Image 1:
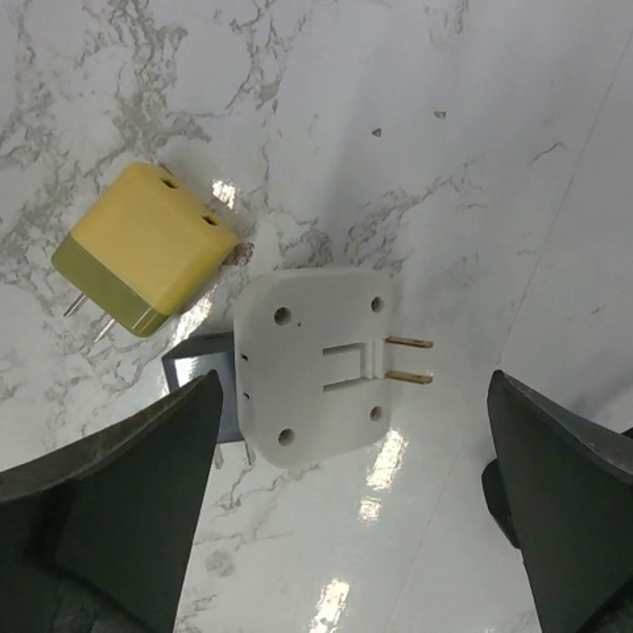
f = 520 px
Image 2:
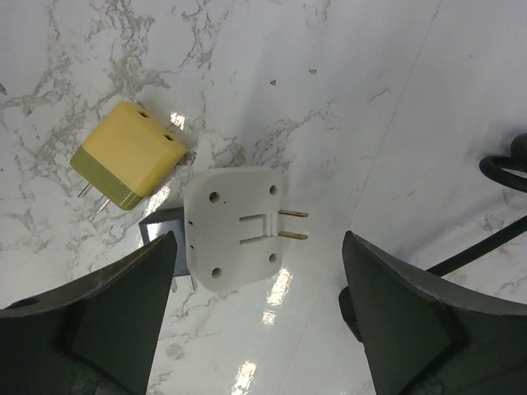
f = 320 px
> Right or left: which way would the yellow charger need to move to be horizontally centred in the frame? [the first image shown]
right
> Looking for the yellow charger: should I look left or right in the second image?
left
